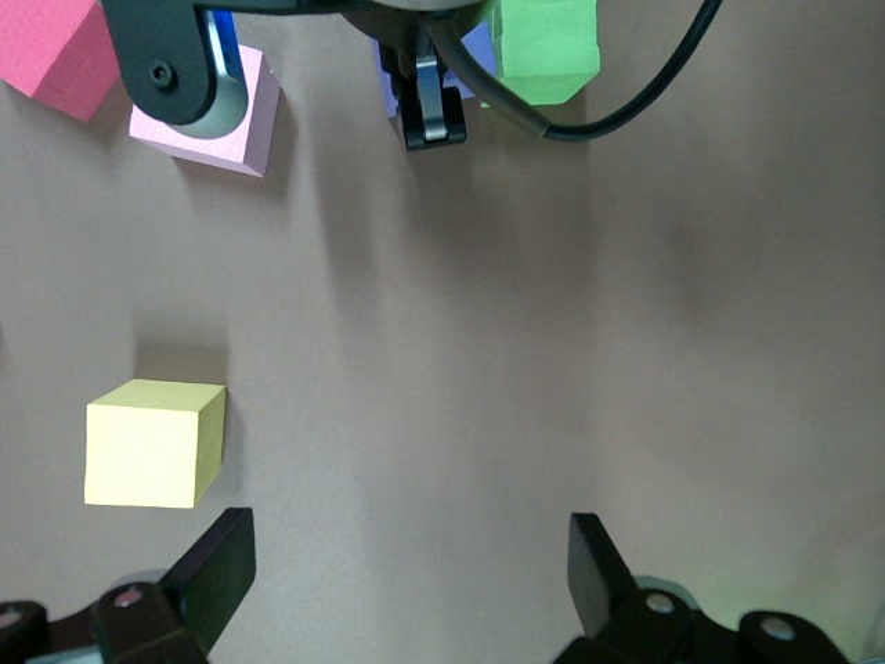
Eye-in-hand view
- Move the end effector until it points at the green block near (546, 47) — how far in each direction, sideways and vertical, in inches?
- 2.7 inches right, 8.6 inches up
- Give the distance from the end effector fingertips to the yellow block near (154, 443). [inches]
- 8.3 inches
